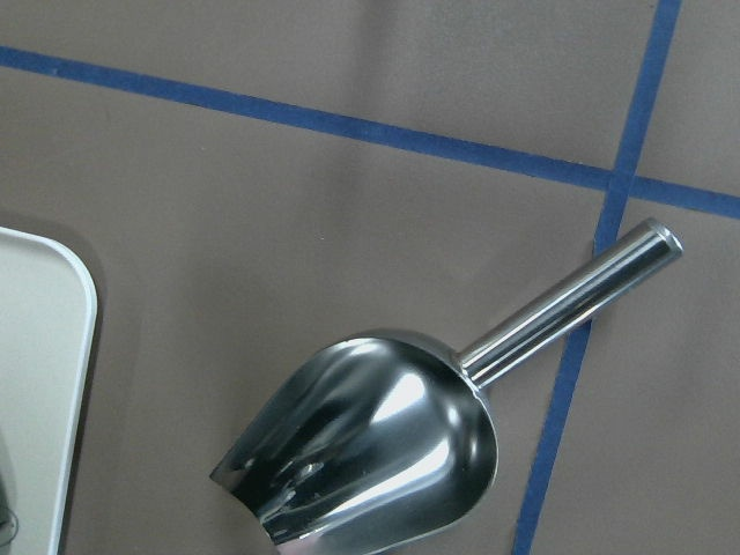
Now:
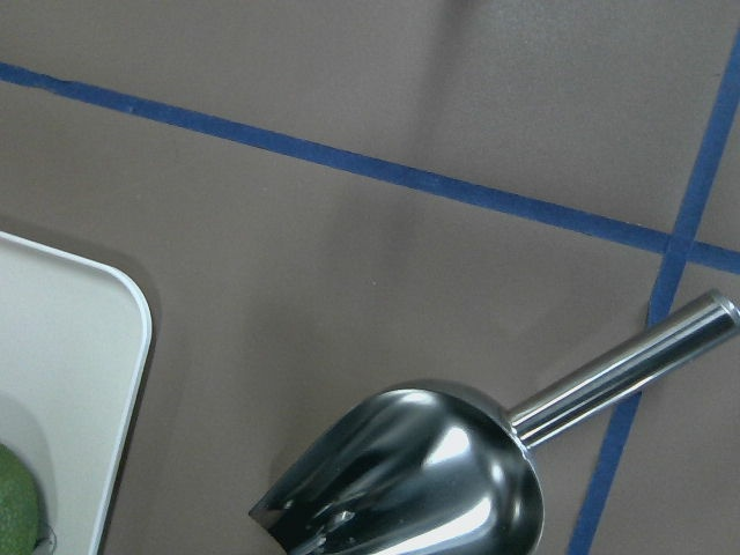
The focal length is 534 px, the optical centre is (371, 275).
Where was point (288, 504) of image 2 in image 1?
[249, 463]
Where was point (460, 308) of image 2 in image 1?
[410, 257]
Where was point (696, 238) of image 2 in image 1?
[637, 173]
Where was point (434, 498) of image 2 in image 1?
[393, 445]
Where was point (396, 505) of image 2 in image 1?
[356, 456]
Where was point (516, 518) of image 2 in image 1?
[473, 457]
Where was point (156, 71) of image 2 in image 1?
[79, 28]
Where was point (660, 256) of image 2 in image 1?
[603, 192]
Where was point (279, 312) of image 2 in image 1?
[228, 274]
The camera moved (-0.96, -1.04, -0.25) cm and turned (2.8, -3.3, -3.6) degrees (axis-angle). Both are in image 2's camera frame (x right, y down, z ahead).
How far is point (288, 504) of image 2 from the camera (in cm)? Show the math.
In image 1: (249, 463)
Lens distortion: small
Without the rotation = (249, 463) rotated by (-2.8, 3.3, 3.6) degrees = (267, 483)
Parallax in x = 267 - 288 = -21 px
Pixels from centre = 267 - 371 = -104 px
Depth = (focal length * move right - pixels from centre * move ahead) / parallax = (534 * (-0.96) - (-104) * (-0.25)) / (-21) = (-512.64 - 26) / (-21) = -538.64 / (-21) = 25.6 cm
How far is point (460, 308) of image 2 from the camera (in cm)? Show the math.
In image 1: (410, 257)
Lens distortion: small
Without the rotation = (410, 257) rotated by (-2.8, 3.3, 3.6) degrees = (441, 287)
Parallax in y = 287 - 308 = -21 px
Pixels from centre = 287 - 275 = 12 px
Depth = (focal length * move down - pixels from centre * move ahead) / parallax = (534 * (-1.04) - 12 * (-0.25)) / (-21) = (-555.36 - (-3)) / (-21) = -552.36 / (-21) = 26.3 cm
